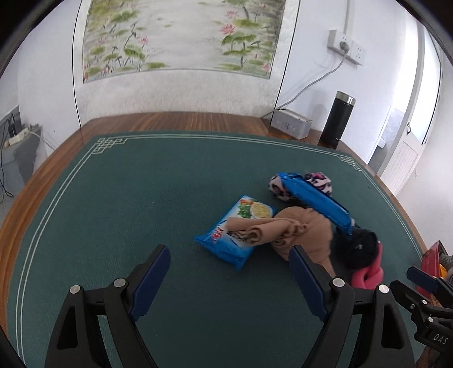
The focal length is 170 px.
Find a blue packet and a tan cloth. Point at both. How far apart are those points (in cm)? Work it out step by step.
Blue packet: pixel (220, 242), depth ≈ 15.7 cm
Tan cloth: pixel (294, 225), depth ≈ 14.7 cm
Offset across the image ≈ 6.8 cm
Depth offset = 15.7 - 14.7 = 1.0 cm
Straight-line distance = sqrt(offset across the image^2 + depth offset^2) = sqrt(6.8^2 + 1.0^2) = 6.9 cm
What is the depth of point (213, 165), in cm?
28.9
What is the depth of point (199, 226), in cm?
19.6
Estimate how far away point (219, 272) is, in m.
0.160
